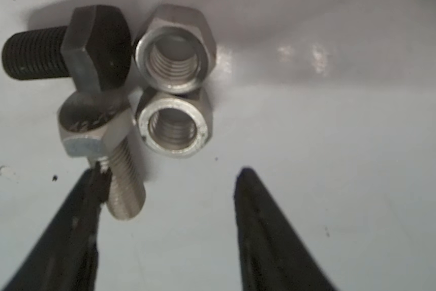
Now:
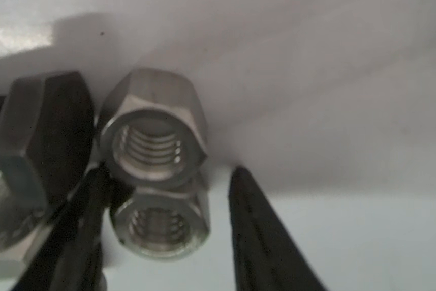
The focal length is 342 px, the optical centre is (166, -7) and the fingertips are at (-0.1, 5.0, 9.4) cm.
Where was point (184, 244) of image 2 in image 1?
[191, 143]
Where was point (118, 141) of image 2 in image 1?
[149, 56]
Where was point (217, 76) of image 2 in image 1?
[223, 8]
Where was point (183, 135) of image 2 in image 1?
[194, 52]
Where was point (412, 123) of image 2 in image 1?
[384, 41]
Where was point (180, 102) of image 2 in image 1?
[193, 22]
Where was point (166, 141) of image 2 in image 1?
[181, 64]
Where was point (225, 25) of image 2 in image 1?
out of view
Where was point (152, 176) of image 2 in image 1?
[172, 86]
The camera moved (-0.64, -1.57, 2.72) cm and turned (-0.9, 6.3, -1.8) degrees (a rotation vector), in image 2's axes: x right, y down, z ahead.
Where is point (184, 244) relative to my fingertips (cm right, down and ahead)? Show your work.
Same point in image 1: (191, 143)
Lens distortion: small
With the camera's turn undone = (191, 143) rotated by (0.9, -6.3, 1.8) degrees = (149, 137)
Shift in y = 137 - 244 = -107 px
Pixels from centre = 137 - (-7) = 144 px
Depth = (focal length * move down - pixels from centre * move ahead) / shift = (342 * (-1.57) - 144 * 2.72) / (-107) = (-536.94 - 391.68) / (-107) = -928.62 / (-107) = 8.7 cm
Right of the camera: about 0.5 cm
Down from the camera: about 6.0 cm
From the fingertips = (right, down, depth) - fingertips = (0.5, 6.0, 8.7) - (-0.1, 5.0, 9.4) = (0.6, 1.0, -0.7) cm
Between the fingers? yes
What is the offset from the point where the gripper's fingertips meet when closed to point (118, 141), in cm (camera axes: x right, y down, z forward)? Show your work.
Same point in image 1: (149, 56)
Lens distortion: small
With the camera's turn undone = (149, 56) rotated by (0.9, -6.3, 1.8) degrees = (109, 50)
Shift in y = 50 - 141 = -91 px
Pixels from centre = 50 - (-7) = 57 px
Depth = (focal length * move down - pixels from centre * move ahead) / shift = (342 * (-1.57) - 57 * 2.72) / (-91) = (-536.94 - 155.04) / (-91) = -691.98 / (-91) = 7.6 cm
Right of the camera: about -1.1 cm
Down from the camera: about 3.1 cm
From the fingertips = (right, down, depth) - fingertips = (-1.1, 3.1, 7.6) - (-0.1, 5.0, 9.4) = (-1.0, -1.9, -1.8) cm
Between the fingers? no
